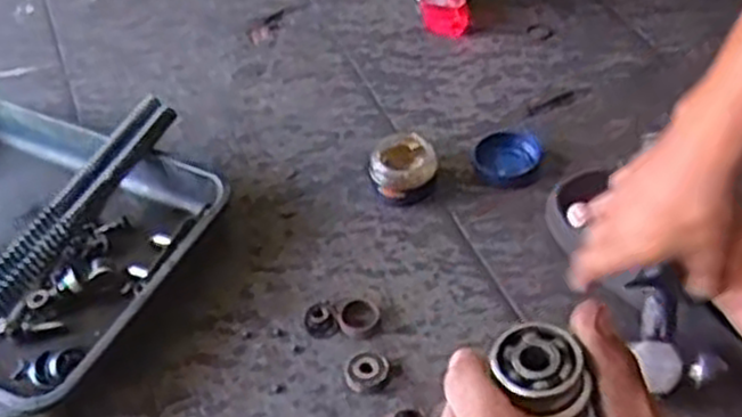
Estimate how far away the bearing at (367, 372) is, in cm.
68.5
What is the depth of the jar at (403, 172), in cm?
81.7
